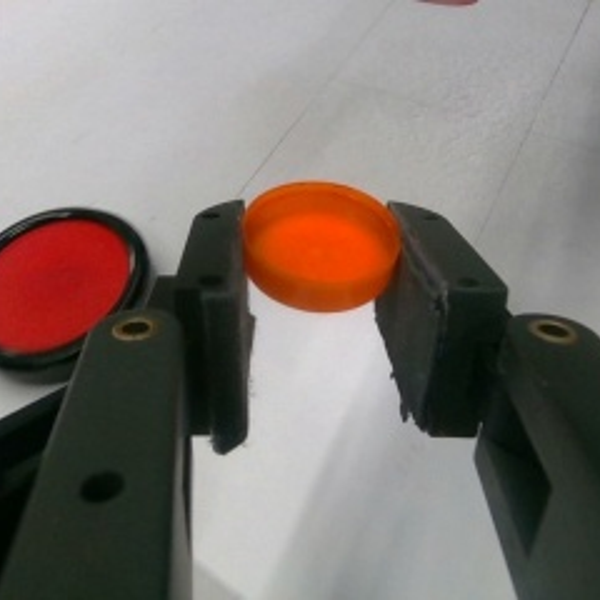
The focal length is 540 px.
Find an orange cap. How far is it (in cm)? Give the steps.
Position in the image: (318, 226)
Endpoints: (246, 247), (398, 247)
Apparent size = 398 - 246 = 152 px
Real size ~ 2.3 cm
Depth = focal length * real size / apparent size = 540 * 2.3 / 152 = 8.2 cm
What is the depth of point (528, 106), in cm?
23.7
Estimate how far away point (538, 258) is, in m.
0.19
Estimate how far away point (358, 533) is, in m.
0.15
